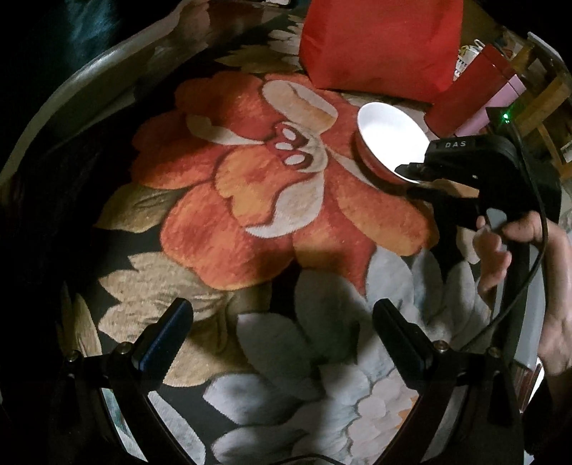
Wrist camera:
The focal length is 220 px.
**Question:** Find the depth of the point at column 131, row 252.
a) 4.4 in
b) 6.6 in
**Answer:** b

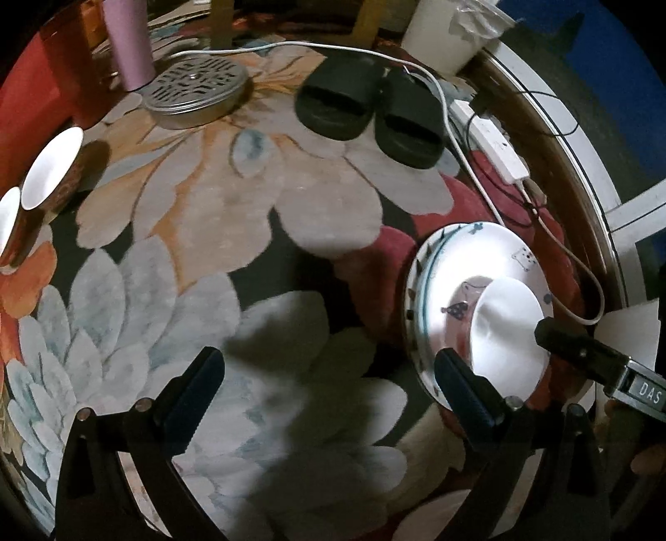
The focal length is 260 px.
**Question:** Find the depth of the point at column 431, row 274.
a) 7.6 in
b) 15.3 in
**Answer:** a

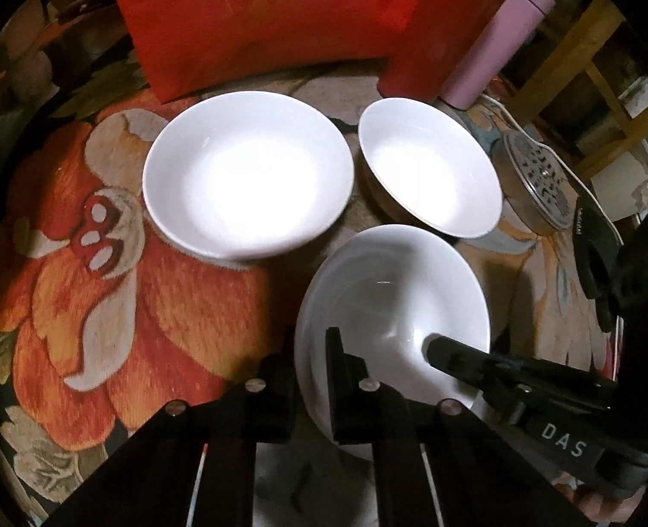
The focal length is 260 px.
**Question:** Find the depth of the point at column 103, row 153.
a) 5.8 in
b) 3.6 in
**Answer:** a

